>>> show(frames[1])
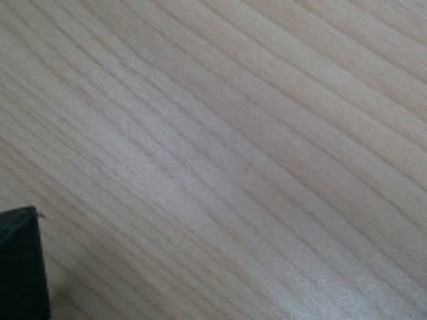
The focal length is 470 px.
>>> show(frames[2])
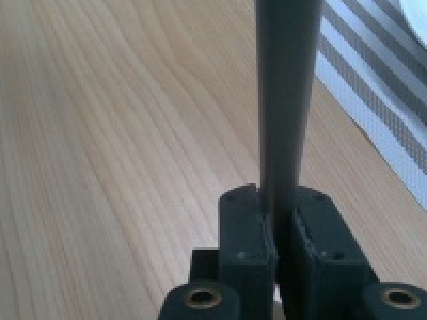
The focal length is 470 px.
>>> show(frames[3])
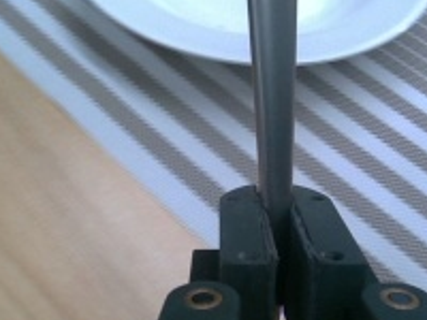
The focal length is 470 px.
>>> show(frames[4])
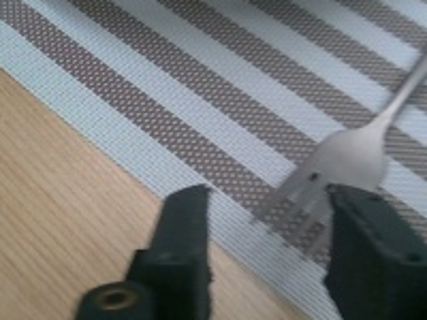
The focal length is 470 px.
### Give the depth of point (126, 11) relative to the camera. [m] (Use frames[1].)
The depth is 0.141 meters.

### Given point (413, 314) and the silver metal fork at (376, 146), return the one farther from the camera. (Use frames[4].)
The silver metal fork at (376, 146) is further away.

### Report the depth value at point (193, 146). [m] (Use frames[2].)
Its depth is about 0.245 meters.

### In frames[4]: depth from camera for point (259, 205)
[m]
0.147 meters or so.

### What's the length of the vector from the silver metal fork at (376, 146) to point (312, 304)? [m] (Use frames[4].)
approx 0.058 meters

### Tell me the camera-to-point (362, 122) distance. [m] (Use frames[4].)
Point (362, 122) sits about 0.160 meters away.

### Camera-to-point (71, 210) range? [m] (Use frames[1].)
Approximately 0.108 meters.

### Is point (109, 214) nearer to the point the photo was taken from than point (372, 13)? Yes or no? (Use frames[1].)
yes

